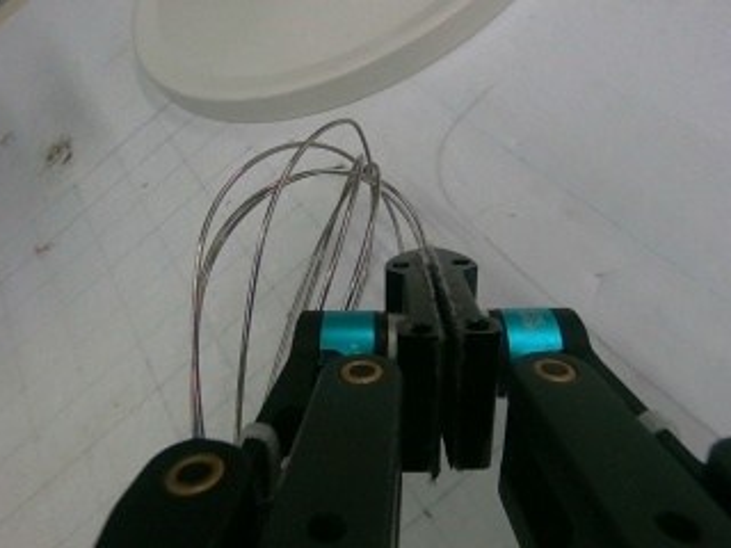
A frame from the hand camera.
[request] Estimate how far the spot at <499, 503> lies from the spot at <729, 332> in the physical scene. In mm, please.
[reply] 62 millimeters
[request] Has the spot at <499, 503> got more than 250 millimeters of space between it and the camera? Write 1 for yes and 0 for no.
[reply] 0
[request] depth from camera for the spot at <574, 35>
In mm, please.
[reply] 152 millimeters
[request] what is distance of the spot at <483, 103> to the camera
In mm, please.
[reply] 154 millimeters
